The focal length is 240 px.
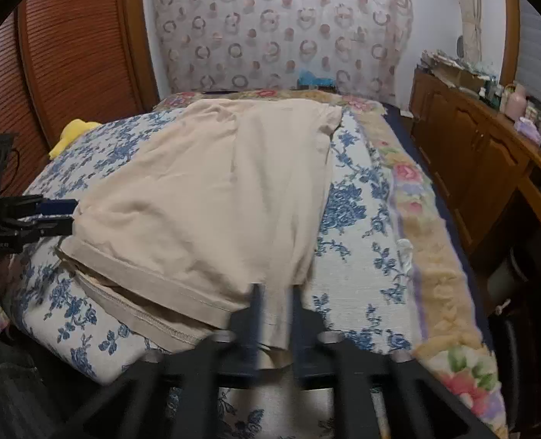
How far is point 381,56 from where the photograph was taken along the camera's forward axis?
4.853 ft

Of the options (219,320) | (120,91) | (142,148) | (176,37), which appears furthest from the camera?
(176,37)

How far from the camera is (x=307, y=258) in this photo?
0.485ft

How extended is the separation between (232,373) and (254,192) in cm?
14.4

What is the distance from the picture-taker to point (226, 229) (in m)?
0.166

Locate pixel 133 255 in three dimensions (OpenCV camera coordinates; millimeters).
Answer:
(-99, 25, 148)

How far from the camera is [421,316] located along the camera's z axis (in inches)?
14.40

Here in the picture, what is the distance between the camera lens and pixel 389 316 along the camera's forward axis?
0.132 meters

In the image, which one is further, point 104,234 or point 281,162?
point 281,162

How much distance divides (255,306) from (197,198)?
4.87 inches

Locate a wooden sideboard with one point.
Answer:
[473, 160]

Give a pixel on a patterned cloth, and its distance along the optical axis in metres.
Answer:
(281, 33), 1.560 metres

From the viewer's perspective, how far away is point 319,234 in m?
0.184

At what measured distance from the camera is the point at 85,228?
0.161 meters

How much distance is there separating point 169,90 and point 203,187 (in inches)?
97.87

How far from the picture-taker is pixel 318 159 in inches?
9.14

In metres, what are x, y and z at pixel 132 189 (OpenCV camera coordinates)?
(-0.138, -0.031, 0.208)

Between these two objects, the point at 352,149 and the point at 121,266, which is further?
the point at 352,149

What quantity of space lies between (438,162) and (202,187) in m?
1.696
